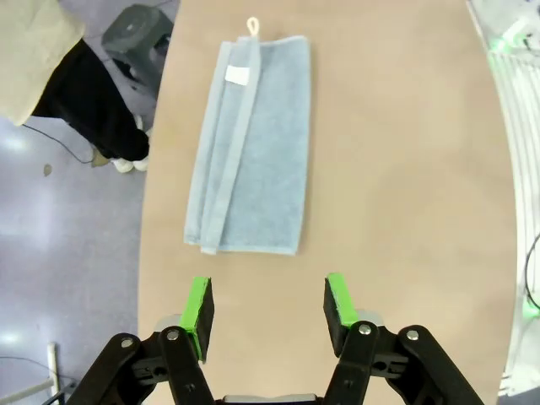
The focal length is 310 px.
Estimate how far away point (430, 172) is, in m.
0.40
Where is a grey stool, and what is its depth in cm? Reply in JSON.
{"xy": [136, 41], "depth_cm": 105.4}
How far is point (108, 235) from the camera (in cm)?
141.8
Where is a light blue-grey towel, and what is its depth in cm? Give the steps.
Pixel: (250, 172)
Edges: (200, 139), (307, 150)
Size in pixels = √((307 - 200)² + (150 - 139)²) = 108 px
Real size ≈ 16.3 cm
Distance from the camera = focal length · real size / size in pixels = 310 · 16.3 / 108 = 46.8 cm
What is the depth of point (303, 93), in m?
0.43
